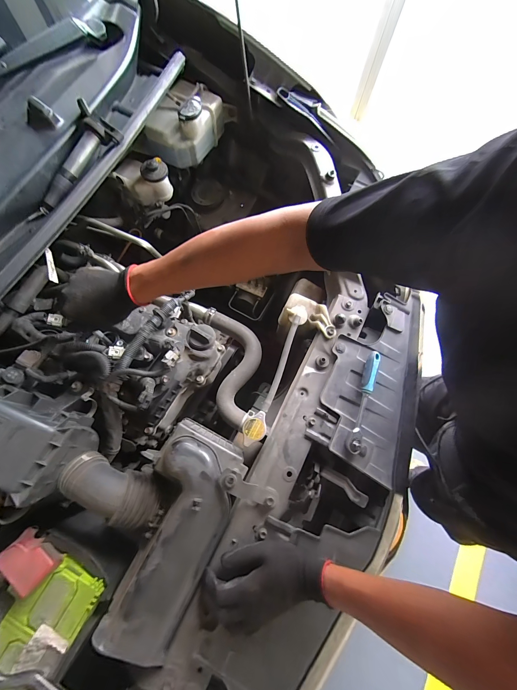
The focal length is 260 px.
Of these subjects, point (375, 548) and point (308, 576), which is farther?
point (375, 548)

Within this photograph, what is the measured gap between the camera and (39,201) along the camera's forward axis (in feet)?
1.364

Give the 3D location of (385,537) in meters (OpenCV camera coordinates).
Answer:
(0.221, 0.336, 0.457)

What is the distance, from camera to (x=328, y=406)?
49.7cm

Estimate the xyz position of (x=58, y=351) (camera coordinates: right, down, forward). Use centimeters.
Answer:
(-38.3, 1.2, 50.1)

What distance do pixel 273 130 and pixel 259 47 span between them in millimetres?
154

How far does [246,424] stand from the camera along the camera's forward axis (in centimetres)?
47.5

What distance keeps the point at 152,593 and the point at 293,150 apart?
0.885 m

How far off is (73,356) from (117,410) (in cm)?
13.3

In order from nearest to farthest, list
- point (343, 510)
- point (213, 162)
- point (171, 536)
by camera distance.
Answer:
point (171, 536) → point (343, 510) → point (213, 162)

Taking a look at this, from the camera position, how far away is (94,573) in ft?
1.369

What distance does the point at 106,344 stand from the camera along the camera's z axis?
553 mm

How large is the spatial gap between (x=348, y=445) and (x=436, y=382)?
12.28 inches

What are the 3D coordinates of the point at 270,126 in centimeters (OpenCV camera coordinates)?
(2.9, -53.2, 63.9)

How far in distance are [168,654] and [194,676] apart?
0.162ft

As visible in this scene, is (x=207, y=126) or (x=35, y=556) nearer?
(x=35, y=556)

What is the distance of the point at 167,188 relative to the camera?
59.3 centimetres

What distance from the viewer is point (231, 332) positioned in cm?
64.5

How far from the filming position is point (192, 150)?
59.9cm

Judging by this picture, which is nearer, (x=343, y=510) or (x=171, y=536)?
(x=171, y=536)

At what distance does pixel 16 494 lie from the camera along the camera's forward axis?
14.92 inches

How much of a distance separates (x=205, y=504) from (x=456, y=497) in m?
0.445

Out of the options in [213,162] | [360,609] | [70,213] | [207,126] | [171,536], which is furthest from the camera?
[213,162]
